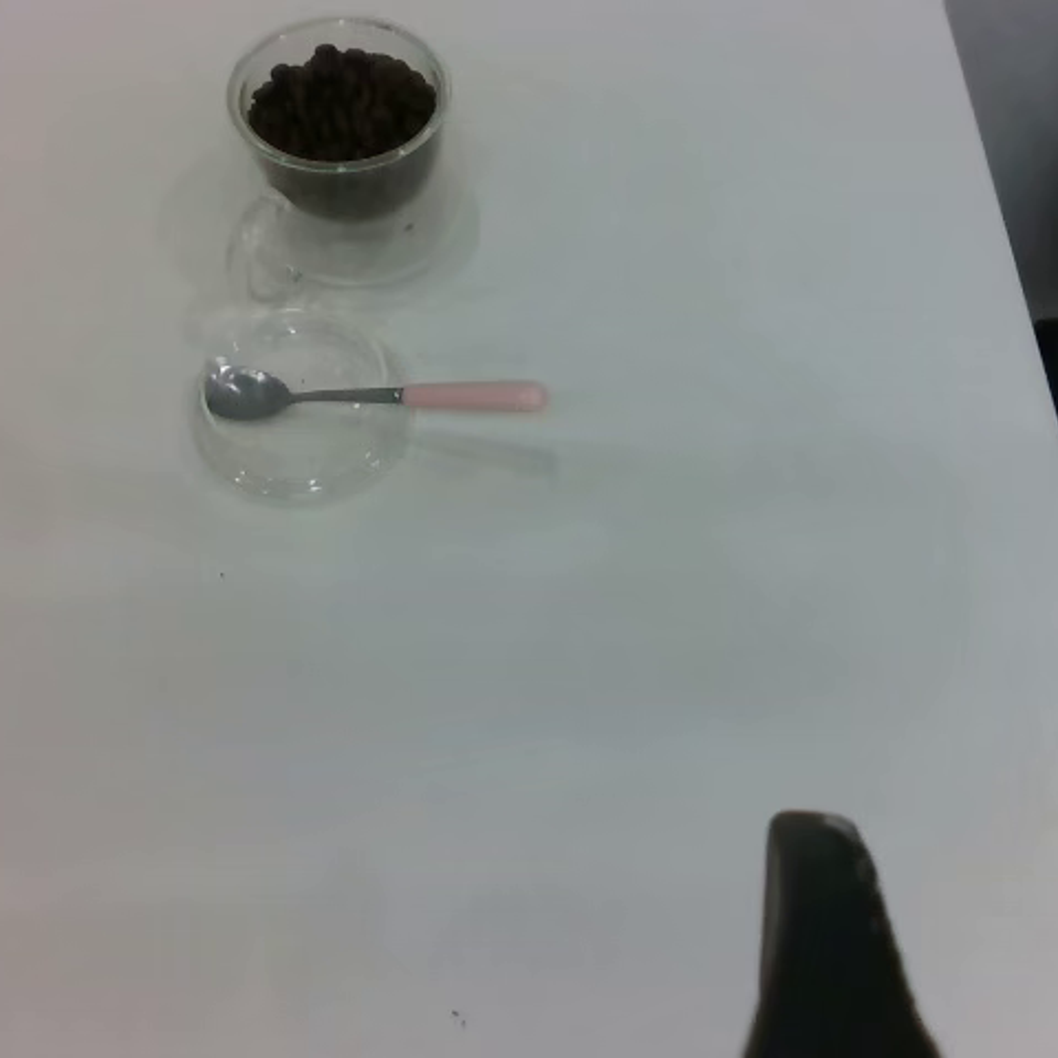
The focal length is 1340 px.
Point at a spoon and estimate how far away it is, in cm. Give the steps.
Location: (247, 395)
Opposite edges: (203, 390), (533, 409)
Size in pixels = √((533 - 203)² + (409 - 390)²) = 331 px
Actual size ≈ 13.3 cm
Distance = focal length × actual size / size in pixels = 1340 × 13.3 / 331 = 53.8 cm
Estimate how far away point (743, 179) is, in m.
0.611
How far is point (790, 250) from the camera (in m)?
0.593
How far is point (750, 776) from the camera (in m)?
0.478
